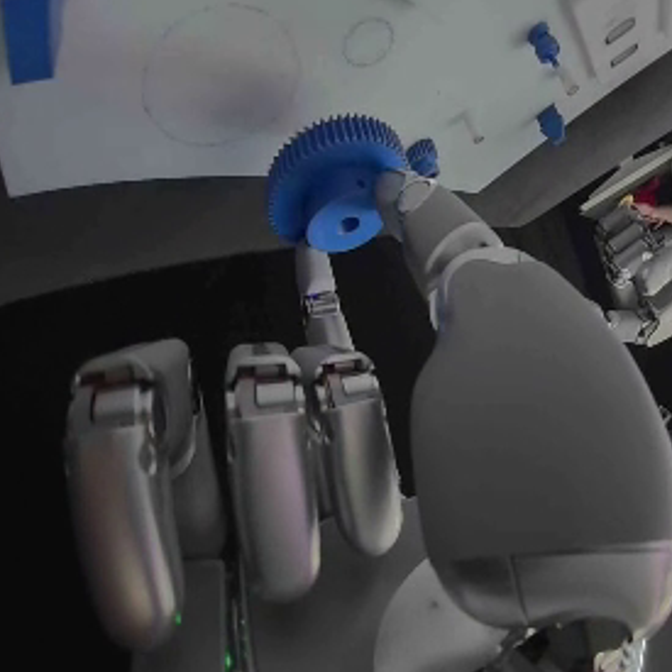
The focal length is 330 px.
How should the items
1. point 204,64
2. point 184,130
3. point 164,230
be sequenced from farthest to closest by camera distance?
point 164,230 → point 184,130 → point 204,64

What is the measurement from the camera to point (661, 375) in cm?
183.1

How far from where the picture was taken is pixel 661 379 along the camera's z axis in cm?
183.0

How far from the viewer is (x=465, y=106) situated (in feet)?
0.58

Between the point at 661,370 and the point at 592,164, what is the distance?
2.71 m

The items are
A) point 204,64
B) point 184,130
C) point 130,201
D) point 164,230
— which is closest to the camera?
point 204,64

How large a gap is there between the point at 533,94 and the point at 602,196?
5.586 feet

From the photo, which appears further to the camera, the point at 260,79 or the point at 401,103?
the point at 401,103

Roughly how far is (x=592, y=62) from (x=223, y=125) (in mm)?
229

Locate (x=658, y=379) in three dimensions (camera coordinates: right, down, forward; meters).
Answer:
(2.648, 0.350, 1.845)

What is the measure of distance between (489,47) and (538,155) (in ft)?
0.77

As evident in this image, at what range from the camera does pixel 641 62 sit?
5.96 inches

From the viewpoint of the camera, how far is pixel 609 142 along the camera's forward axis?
329 mm

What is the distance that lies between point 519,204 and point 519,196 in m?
0.05

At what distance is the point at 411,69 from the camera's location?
0.451ft

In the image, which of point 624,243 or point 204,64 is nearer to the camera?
point 204,64

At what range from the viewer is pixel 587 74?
0.550 feet

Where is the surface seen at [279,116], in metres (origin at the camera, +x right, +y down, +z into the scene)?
(-0.029, -0.081, 0.140)

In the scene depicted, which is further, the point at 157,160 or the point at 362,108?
the point at 362,108

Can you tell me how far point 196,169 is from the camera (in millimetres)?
150

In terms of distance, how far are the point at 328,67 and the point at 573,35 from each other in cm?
15.2

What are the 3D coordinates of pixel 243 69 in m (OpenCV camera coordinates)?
(-0.039, -0.080, 0.109)

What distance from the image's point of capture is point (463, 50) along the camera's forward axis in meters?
0.13
